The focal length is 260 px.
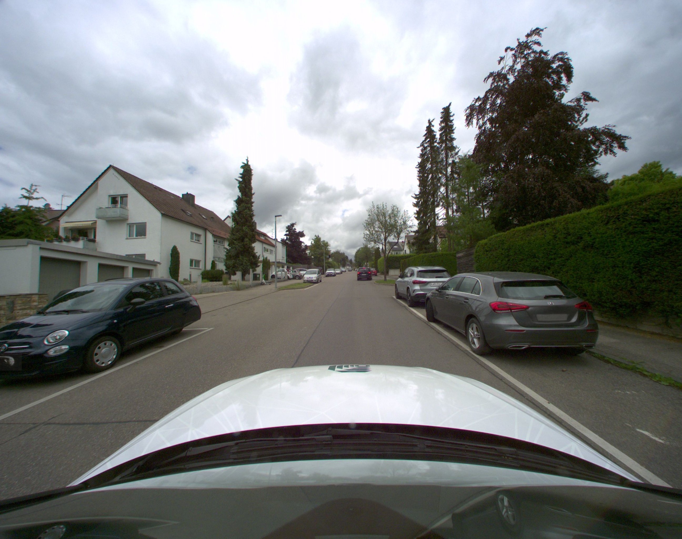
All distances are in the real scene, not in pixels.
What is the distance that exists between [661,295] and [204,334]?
9674 millimetres

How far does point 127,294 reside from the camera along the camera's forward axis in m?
5.97

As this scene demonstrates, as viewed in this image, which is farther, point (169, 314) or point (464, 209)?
point (464, 209)

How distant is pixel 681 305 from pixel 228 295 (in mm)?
18058

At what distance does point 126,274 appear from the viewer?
629 inches

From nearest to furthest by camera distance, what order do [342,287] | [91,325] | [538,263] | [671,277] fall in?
[91,325], [671,277], [538,263], [342,287]

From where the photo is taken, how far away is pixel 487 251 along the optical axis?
417 inches

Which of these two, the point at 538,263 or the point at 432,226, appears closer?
the point at 538,263

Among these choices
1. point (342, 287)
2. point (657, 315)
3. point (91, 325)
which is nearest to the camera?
point (91, 325)

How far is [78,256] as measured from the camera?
1246 centimetres

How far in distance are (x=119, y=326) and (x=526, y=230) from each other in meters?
10.7

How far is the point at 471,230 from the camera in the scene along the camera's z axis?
797 inches

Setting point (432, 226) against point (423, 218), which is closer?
point (432, 226)

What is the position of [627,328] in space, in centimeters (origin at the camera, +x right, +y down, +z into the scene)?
(610, 128, 552)

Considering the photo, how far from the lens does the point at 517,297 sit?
4206 mm

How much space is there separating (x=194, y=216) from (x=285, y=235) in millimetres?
36440

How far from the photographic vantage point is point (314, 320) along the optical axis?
7648mm

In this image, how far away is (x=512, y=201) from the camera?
18.0 m

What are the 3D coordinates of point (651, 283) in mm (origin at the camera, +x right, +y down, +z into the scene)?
(5703, 281, 4764)

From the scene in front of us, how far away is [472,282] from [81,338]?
268 inches

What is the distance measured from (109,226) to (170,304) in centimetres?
2449

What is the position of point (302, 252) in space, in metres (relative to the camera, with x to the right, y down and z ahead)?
(-10.93, -3.95, 64.83)

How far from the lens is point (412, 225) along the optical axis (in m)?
24.3
